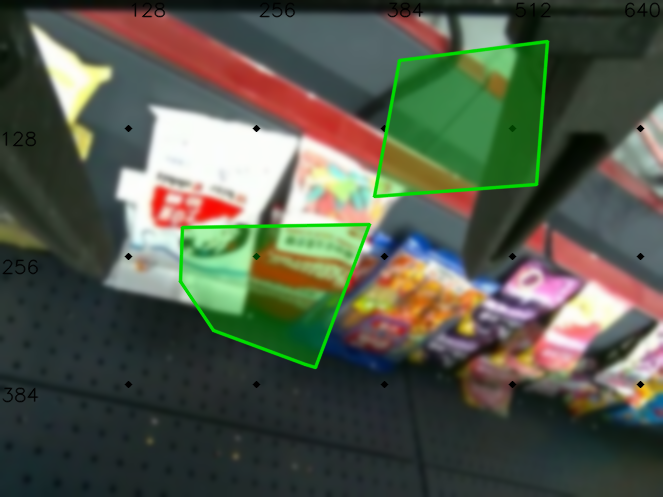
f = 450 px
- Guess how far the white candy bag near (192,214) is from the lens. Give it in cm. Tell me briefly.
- Estimated at 44.9 centimeters.
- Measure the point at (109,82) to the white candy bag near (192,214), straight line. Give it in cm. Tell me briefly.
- Roughly 13.7 centimeters.
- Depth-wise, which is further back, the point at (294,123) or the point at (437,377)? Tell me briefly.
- Probably the point at (437,377).
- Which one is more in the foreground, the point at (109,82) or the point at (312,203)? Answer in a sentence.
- The nearer one is the point at (109,82).
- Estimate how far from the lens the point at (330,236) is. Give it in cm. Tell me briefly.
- Looks like 49.4 centimeters.
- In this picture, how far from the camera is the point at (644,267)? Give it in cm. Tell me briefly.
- 122.3 centimeters, roughly.
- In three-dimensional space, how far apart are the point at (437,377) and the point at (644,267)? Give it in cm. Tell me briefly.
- Around 80.5 centimeters.
